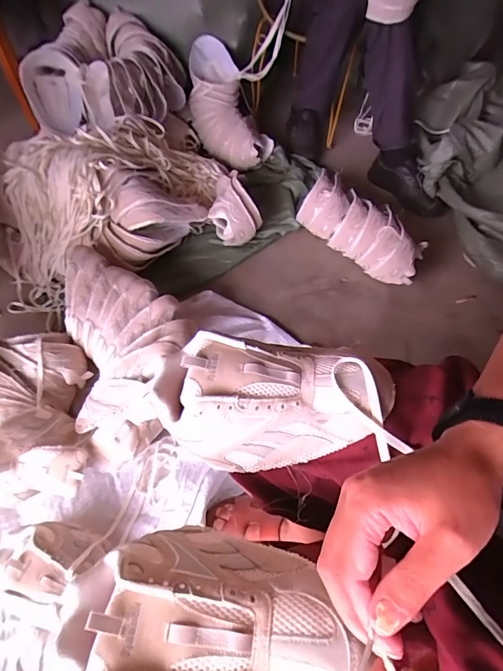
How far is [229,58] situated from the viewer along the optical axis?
142.3cm

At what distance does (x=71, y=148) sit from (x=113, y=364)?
0.548 meters

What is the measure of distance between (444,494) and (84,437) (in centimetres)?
69.4

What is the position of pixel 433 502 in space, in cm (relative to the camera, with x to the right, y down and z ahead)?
(10.3, 9.4, 22.9)

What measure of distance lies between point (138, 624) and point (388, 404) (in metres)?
0.277

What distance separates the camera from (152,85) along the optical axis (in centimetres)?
121.6

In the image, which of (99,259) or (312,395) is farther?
(99,259)

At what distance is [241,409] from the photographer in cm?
38.1

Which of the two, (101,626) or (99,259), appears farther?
(99,259)

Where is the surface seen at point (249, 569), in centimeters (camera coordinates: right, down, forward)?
(-0.1, 19.0, 33.0)

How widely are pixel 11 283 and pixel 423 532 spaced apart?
3.828ft

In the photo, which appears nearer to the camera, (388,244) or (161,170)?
(388,244)

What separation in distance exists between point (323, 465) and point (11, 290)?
102.2cm

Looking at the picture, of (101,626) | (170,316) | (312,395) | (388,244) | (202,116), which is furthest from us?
(202,116)

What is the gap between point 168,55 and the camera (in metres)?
1.319

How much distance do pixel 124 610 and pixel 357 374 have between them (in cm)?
27.2

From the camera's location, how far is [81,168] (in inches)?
36.84

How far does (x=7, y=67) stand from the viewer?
4.430 feet

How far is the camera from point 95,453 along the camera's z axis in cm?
76.3

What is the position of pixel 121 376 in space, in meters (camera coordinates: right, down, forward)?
(-0.249, 0.078, 0.781)

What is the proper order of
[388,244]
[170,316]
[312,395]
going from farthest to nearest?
[388,244] > [170,316] > [312,395]

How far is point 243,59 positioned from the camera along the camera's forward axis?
1467mm

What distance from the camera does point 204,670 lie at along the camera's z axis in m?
0.280
